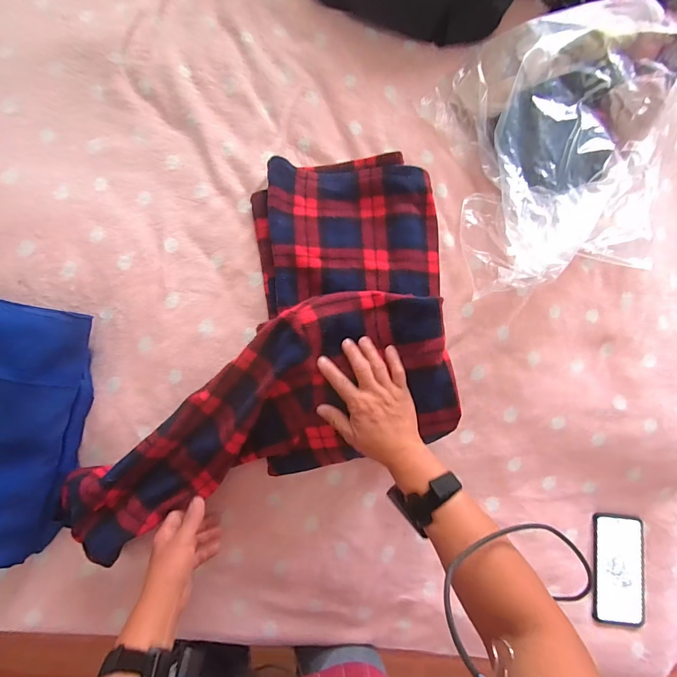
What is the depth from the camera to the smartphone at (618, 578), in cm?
59.8
